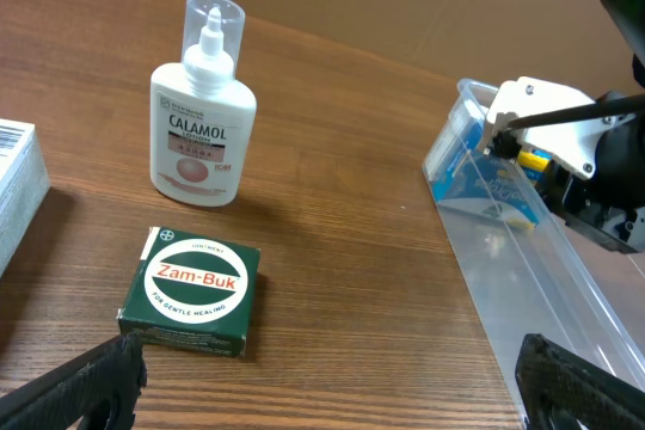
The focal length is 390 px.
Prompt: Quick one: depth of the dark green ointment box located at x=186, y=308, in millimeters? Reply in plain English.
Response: Relative to the camera, the dark green ointment box located at x=186, y=308 sits at a depth of 205 mm.

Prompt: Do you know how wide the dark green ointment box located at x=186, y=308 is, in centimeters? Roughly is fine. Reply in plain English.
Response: The dark green ointment box located at x=186, y=308 is approximately 6 cm in width.

